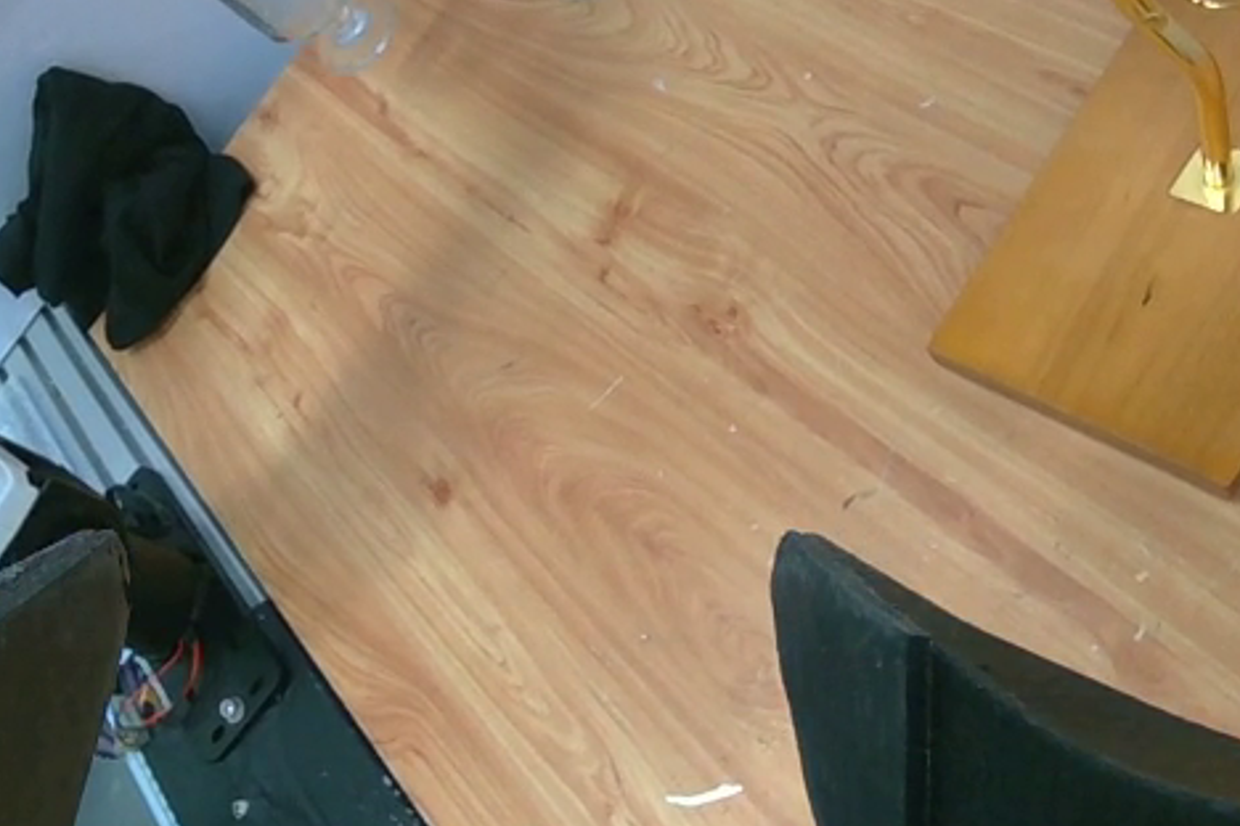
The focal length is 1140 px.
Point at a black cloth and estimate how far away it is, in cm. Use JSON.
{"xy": [115, 231], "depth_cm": 74.3}
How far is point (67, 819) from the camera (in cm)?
13.0
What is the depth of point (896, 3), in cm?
54.5
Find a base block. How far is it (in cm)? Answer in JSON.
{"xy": [1151, 311], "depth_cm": 42.1}
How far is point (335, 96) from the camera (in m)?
0.757
